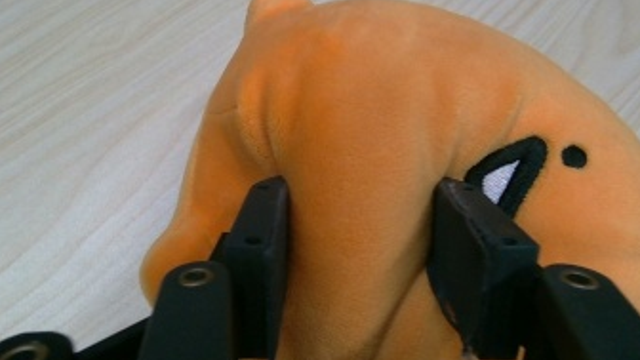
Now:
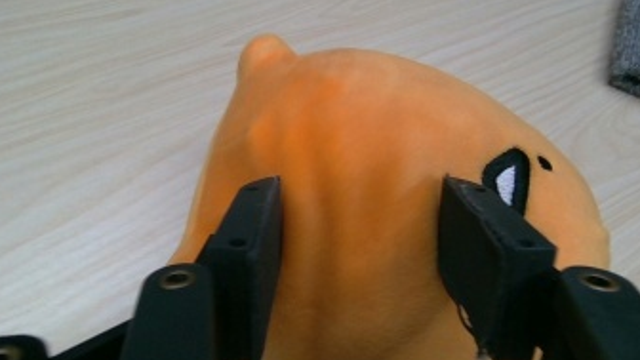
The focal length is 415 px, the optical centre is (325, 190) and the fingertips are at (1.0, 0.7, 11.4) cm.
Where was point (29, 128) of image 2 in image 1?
[38, 105]
